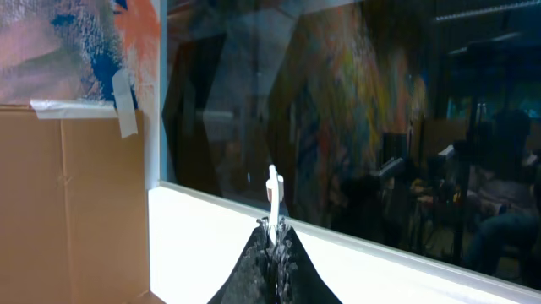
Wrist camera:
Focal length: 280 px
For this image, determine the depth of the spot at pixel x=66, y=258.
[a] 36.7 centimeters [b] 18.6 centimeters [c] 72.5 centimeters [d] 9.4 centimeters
c
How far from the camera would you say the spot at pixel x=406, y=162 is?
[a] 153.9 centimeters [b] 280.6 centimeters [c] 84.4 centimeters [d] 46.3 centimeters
d
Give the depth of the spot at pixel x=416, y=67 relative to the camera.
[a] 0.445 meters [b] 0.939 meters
a
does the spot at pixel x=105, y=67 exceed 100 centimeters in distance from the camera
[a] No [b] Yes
a
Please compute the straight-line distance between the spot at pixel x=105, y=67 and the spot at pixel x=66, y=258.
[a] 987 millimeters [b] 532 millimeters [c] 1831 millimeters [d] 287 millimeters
b
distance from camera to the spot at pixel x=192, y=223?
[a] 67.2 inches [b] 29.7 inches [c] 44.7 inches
b
